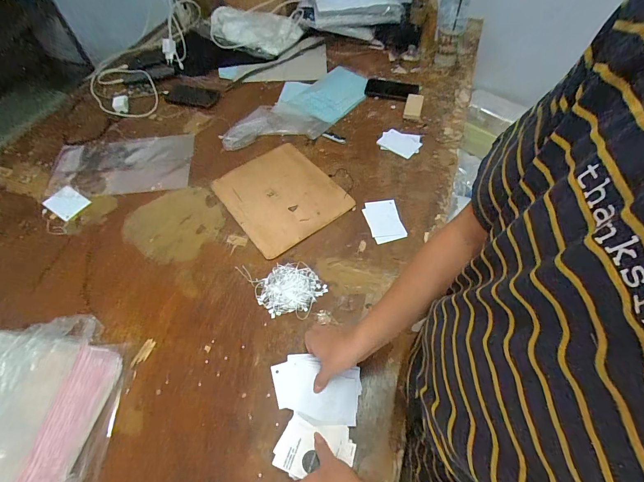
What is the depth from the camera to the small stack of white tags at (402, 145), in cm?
88.6
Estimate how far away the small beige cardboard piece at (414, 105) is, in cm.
94.1
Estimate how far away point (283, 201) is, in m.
0.800
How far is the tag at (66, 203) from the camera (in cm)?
81.1
